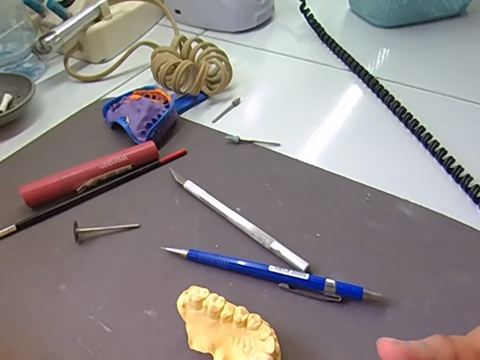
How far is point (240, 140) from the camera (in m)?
0.325
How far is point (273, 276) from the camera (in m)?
0.227
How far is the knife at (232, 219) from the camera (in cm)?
26.7
